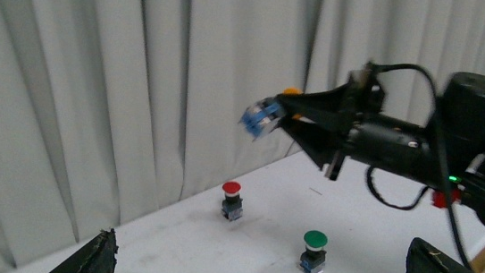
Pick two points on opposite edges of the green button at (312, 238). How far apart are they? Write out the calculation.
Real span ~ 3.7 cm
Edges: (304, 238), (327, 238)
Span in pixels = 327 - 304 = 23 px
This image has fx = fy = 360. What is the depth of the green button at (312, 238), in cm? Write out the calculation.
Distance = focal length * real span / span in pixels = 360 * 3.7 / 23 = 57.9 cm
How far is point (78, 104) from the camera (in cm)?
56.6
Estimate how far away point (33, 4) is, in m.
0.465
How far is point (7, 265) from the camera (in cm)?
61.8
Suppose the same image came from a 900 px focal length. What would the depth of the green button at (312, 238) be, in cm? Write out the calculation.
Distance = focal length * real span / span in pixels = 900 * 3.7 / 23 = 144.8 cm
